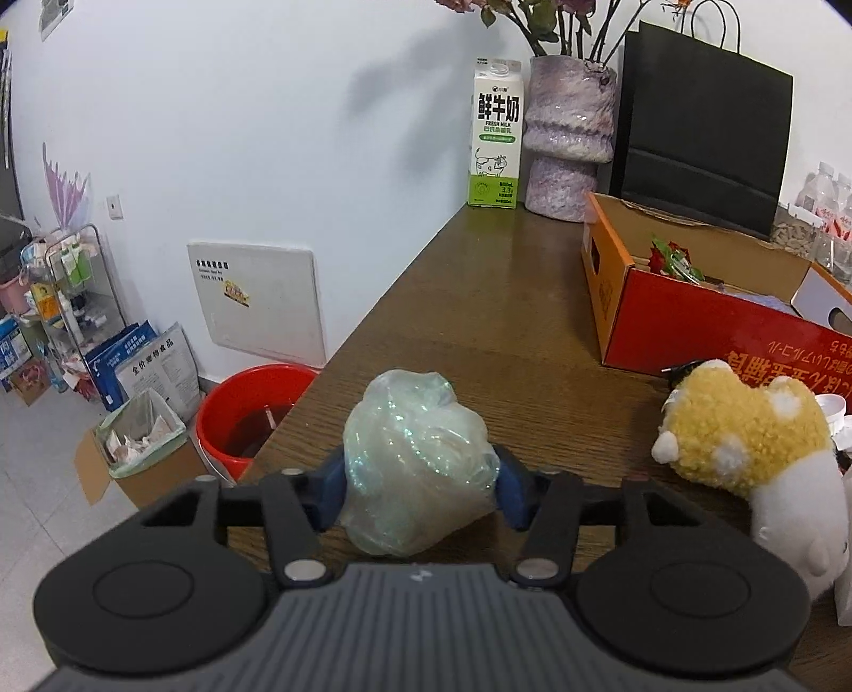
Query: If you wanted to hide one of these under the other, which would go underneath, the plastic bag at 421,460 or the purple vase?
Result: the plastic bag
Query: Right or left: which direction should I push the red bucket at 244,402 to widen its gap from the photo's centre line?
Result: left
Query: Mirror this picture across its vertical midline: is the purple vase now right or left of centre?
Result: left
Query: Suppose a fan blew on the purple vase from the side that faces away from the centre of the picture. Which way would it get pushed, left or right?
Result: left
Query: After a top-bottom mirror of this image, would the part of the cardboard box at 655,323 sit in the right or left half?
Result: right
